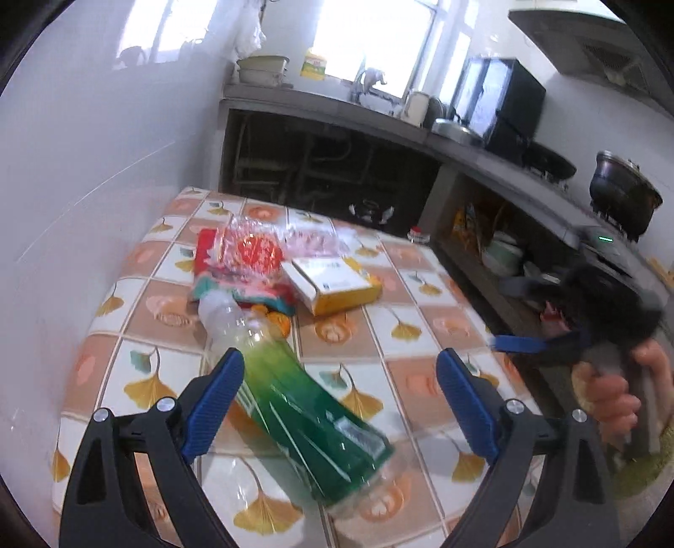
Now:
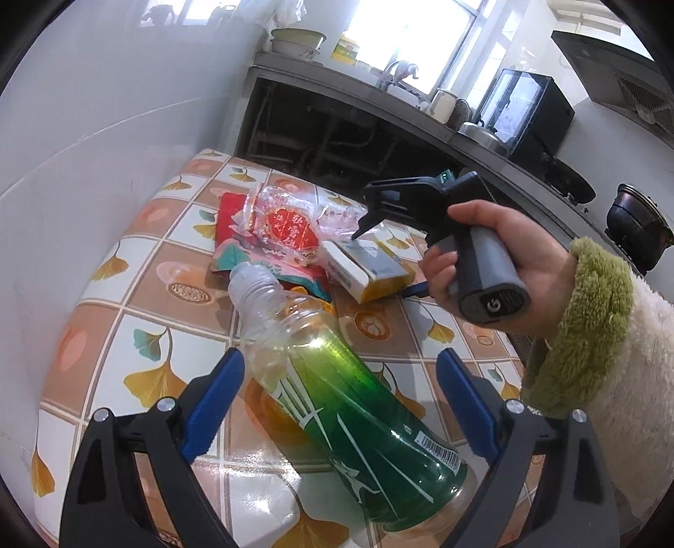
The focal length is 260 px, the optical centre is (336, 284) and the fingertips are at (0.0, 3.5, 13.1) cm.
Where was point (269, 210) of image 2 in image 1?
[238, 239]
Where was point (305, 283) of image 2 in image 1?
[267, 301]
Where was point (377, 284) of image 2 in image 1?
[330, 297]
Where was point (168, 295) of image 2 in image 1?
[156, 323]
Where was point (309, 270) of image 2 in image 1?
[274, 290]
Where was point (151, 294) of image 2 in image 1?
[142, 323]
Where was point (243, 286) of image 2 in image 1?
[207, 310]
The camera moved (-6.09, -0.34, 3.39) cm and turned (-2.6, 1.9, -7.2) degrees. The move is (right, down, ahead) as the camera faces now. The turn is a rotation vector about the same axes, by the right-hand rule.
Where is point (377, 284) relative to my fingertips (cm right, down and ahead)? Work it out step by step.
In image 1: (330, 297)
Lens distortion: small
Corrected for the turn = (330, 297) rotated by (2.6, -1.9, 7.2) degrees = (321, 284)
Shift in x = 321 - 377 = -56 px
Pixels from centre = 321 - 336 = -15 px
Depth = (focal length · move right - pixels from centre · move ahead) / shift = (260 · (-6.09) - (-15) · 3.39) / (-56) = (-1583.4 - (-50.85)) / (-56) = -1532.55 / (-56) = 27.4 cm
Right of the camera = (x - centre x) · depth / focal length = (377 - 336) · 27.4 / 260 = 4.3 cm
Down from the camera = (y - centre y) · depth / focal length = (284 - 284) · 27.4 / 260 = 0.0 cm
From the fingertips = (right, down, depth) - fingertips = (4.3, 0.0, 27.4) - (0.0, 3.5, 13.1) = (4.3, -3.5, 14.3) cm
If I closed now, would that point be between the fingertips? no
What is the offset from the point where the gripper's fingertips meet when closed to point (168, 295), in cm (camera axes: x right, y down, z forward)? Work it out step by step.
In image 1: (156, 323)
Lens distortion: too large to triangulate
Estimated depth ≈ 19.1 cm
Right of the camera ≈ -14.6 cm
Down from the camera ≈ 1.0 cm
From the fingertips = (right, down, depth) - fingertips = (-14.6, 1.0, 19.1) - (0.0, 3.5, 13.1) = (-14.6, -2.5, 6.0) cm
If I closed now, would that point be between the fingertips? no
